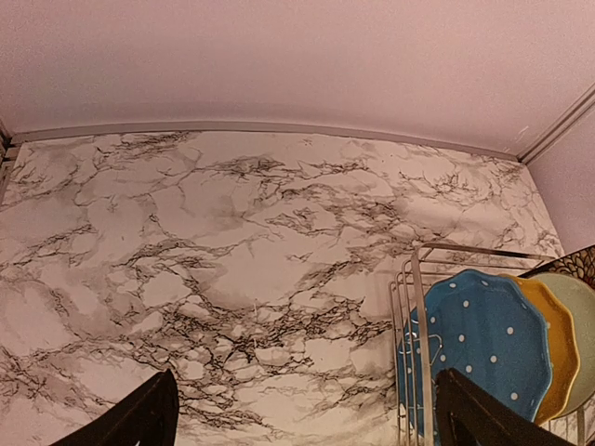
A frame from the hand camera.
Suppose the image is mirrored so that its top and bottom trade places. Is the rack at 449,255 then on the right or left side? Right.
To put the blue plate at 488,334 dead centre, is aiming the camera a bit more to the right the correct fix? Yes.
